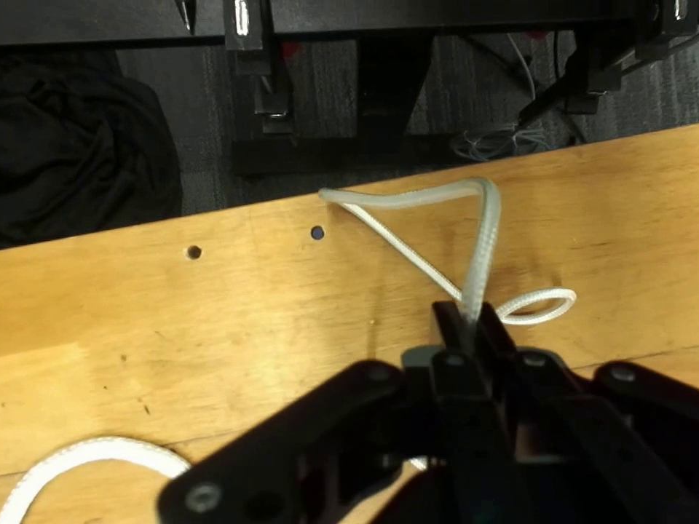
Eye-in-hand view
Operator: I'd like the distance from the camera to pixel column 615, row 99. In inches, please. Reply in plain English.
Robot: In camera coordinates, pixel column 615, row 99 has a depth of 46.0 in.
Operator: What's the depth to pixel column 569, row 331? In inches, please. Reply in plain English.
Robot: Along the camera's viewing axis, pixel column 569, row 331 is 13.7 in out.
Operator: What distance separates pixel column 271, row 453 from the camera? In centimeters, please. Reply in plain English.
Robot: From where the picture was taken, pixel column 271, row 453 is about 9.5 cm away.
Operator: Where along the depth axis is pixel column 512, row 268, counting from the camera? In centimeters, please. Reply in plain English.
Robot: Pixel column 512, row 268 has a depth from the camera of 34.9 cm.
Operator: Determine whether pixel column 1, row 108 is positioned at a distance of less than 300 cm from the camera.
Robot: yes
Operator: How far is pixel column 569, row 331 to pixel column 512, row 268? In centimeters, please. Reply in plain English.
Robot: A straight line from pixel column 569, row 331 to pixel column 512, row 268 would be 5.6 cm long.
